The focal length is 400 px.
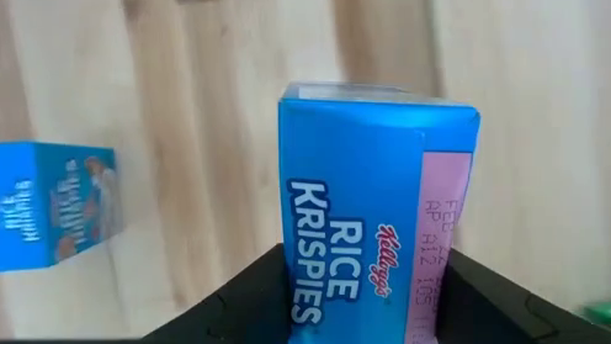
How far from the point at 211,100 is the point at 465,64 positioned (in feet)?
0.703

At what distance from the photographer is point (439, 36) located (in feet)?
0.704

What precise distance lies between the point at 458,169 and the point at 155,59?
1.047ft

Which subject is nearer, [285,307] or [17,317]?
[285,307]

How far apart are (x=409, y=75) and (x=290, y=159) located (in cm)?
30.7

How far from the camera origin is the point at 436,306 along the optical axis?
0.090 metres

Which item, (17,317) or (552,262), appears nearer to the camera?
(552,262)

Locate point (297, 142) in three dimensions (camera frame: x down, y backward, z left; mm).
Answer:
(-6, -85, 2)

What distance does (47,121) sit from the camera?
339mm

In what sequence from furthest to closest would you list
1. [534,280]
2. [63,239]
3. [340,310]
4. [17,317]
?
[17,317], [63,239], [534,280], [340,310]

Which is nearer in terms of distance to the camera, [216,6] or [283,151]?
[283,151]

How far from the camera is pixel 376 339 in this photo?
92 millimetres

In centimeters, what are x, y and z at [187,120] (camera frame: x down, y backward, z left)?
(-4.4, -34.8, 10.0)

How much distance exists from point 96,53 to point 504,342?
36.8cm

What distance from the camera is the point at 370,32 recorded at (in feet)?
1.180

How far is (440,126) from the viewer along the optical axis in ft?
0.271

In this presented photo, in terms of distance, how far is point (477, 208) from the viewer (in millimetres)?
218

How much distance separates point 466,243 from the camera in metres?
0.218

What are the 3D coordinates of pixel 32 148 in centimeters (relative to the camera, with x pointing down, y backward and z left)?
(-1.3, -22.5, 15.0)

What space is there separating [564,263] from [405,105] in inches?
7.93

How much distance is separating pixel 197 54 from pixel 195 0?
4.5 centimetres

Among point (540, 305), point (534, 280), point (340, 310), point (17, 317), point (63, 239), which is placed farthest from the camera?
point (17, 317)

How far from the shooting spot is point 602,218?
22.3cm
